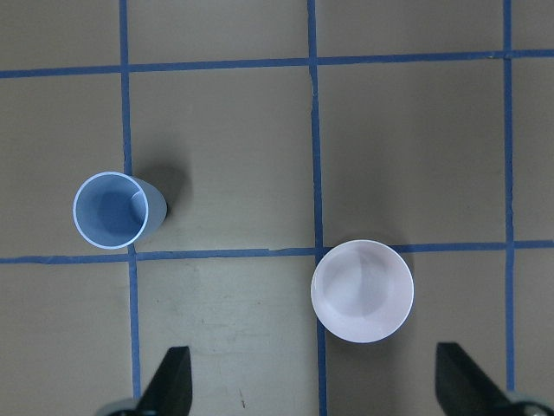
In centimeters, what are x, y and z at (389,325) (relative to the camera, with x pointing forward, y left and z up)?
(47.5, -13.1, -13.7)

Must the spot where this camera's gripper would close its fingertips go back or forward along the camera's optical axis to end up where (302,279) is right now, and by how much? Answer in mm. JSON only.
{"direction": "forward", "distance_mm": 353}

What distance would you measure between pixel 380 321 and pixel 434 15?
1.265 feet

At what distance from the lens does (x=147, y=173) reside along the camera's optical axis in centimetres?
51.5

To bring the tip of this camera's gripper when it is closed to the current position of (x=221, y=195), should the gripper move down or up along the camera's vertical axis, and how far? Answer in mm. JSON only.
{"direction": "up", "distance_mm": 76}

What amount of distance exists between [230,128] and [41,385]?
41.6 centimetres

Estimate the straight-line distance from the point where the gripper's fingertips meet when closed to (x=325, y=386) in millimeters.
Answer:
397

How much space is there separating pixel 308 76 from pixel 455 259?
29.6 centimetres

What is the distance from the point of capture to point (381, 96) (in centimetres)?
50.5

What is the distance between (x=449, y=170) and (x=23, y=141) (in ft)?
1.79

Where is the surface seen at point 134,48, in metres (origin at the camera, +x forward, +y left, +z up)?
(0.510, 0.184, 0.205)

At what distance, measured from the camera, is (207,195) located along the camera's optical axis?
0.51 meters

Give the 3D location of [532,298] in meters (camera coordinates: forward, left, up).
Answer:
(0.507, -0.321, -0.112)

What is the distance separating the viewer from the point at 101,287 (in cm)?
51.9

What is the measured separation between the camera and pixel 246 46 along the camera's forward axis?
0.51 m

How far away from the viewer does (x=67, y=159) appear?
1.695 feet

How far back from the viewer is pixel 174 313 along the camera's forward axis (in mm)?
518

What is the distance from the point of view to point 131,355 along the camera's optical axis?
52.0 centimetres

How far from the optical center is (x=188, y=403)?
14.2cm

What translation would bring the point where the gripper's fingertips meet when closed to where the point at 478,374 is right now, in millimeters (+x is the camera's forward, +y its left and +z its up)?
(-40, -47, 8)

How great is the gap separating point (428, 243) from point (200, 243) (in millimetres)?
291
